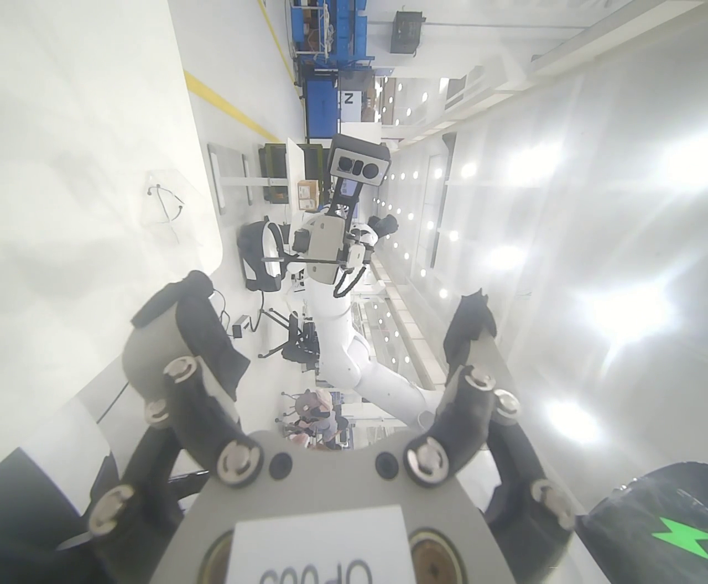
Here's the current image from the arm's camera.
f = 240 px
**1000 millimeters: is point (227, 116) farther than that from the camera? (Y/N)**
Y

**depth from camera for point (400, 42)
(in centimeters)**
501.7 centimeters

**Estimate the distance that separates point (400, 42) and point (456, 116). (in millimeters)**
1942 millimeters

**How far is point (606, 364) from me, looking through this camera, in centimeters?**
360.0 centimeters

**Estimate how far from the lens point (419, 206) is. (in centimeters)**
727.3 centimeters

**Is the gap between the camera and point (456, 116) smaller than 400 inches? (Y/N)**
Y

